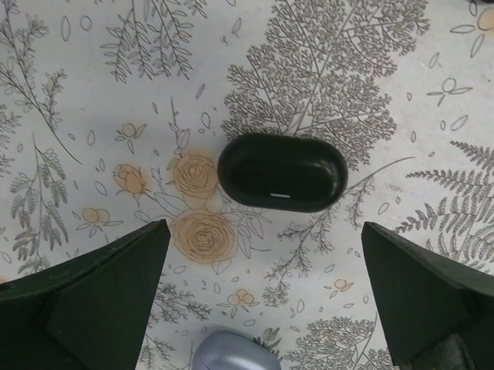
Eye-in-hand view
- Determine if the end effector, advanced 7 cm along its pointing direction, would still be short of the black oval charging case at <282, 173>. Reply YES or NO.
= NO
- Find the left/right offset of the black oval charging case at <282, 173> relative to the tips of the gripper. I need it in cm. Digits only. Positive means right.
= 0.9
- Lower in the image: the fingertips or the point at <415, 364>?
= the point at <415, 364>
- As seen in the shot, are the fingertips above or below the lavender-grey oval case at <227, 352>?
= above
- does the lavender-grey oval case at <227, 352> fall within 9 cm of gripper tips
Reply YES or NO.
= NO
